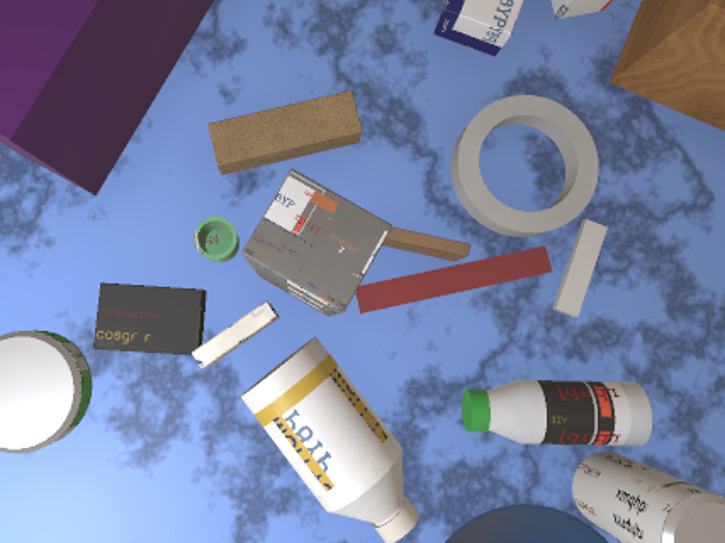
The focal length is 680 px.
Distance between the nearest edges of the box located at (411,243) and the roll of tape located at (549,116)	3 cm
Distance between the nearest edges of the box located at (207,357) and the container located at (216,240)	5 cm
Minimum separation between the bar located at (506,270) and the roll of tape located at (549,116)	1 cm
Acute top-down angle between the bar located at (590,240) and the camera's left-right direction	69°
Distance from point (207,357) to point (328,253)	14 cm
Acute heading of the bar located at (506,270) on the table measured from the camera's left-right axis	13°
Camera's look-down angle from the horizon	83°
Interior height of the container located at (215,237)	3 cm
